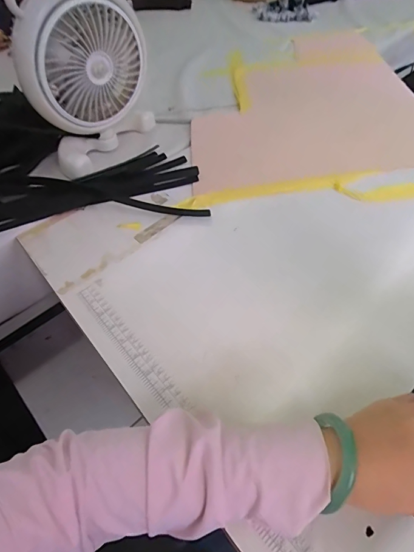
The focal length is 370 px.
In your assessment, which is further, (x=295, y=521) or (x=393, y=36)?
(x=393, y=36)

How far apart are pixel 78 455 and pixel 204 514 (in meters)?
0.101

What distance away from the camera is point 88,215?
567 millimetres

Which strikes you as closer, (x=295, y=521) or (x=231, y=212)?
(x=295, y=521)

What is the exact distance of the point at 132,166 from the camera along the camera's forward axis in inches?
24.96

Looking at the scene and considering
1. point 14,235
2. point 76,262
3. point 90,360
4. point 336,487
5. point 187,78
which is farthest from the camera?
point 187,78

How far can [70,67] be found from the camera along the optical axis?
0.567m

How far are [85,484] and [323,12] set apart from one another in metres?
1.409

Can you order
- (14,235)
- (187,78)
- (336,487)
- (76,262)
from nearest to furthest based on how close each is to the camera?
(336,487) → (76,262) → (14,235) → (187,78)

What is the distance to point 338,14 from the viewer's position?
1.157 meters

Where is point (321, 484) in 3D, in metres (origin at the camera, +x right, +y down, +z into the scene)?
(0.080, 0.145, 0.263)

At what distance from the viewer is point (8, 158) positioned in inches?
26.98

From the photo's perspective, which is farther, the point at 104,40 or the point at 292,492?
the point at 104,40

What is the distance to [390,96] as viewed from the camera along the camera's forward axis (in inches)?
28.91

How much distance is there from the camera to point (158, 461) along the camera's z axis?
27.2 cm

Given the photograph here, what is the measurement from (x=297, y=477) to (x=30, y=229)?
494 millimetres

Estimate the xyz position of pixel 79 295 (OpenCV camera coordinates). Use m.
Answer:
(-0.156, 0.023, 0.464)

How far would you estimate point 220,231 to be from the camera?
513mm

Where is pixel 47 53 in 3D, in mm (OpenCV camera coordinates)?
(-233, -326, 538)

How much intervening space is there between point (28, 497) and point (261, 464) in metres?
0.157

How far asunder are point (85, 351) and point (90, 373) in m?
0.041

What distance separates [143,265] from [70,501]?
289 millimetres

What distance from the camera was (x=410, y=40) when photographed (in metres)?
1.027
